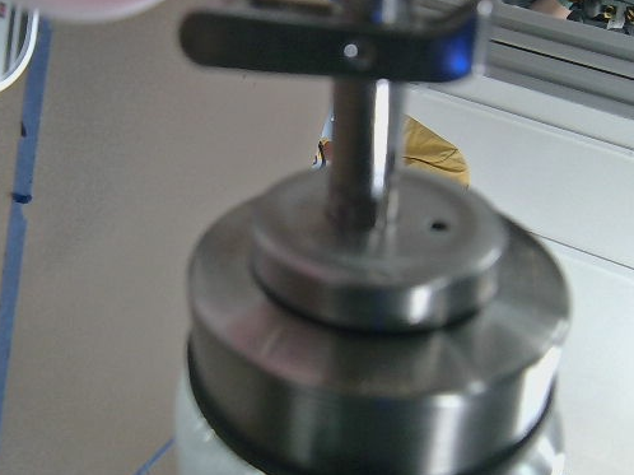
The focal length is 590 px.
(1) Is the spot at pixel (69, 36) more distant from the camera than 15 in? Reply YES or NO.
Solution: NO
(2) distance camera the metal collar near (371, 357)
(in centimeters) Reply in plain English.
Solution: The metal collar near (371, 357) appears at a camera distance of 13.1 cm.
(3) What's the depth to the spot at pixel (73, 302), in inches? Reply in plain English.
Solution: The spot at pixel (73, 302) has a depth from the camera of 11.7 in.
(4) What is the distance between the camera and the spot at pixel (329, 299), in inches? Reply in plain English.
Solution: The camera sees the spot at pixel (329, 299) at a depth of 5.2 in.
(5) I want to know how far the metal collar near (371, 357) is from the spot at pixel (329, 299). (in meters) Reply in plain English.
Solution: The real-world distance between the metal collar near (371, 357) and the spot at pixel (329, 299) is approximately 0.016 m.
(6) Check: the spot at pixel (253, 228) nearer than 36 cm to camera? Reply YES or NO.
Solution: YES
